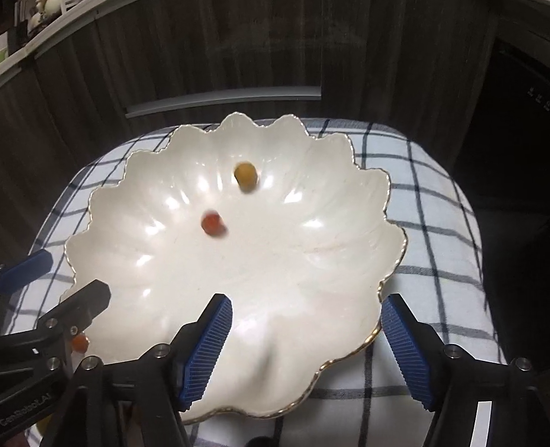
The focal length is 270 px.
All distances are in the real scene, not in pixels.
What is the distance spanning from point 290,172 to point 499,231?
0.512 meters

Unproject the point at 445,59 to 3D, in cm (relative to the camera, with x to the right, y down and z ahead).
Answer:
(38.8, -39.5, 44.3)

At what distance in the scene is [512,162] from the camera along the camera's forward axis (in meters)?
0.373

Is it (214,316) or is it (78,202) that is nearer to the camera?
(214,316)

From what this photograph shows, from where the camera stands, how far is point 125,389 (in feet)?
0.207

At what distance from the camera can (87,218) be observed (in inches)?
11.86

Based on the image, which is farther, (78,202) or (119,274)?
(78,202)

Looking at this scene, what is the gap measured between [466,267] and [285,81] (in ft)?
1.856

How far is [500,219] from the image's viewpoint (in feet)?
1.431

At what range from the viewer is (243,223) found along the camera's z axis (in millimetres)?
262

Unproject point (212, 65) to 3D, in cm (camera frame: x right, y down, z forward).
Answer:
(-16.5, -38.6, 56.4)

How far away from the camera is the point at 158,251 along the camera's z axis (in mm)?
252

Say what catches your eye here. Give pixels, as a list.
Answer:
- small orange-red fruit (79,342)

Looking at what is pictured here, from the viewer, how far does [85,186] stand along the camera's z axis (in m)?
0.348

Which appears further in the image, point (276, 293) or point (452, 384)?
point (276, 293)

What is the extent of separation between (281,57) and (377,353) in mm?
606

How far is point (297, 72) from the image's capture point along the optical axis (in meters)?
0.558

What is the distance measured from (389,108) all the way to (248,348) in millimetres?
639
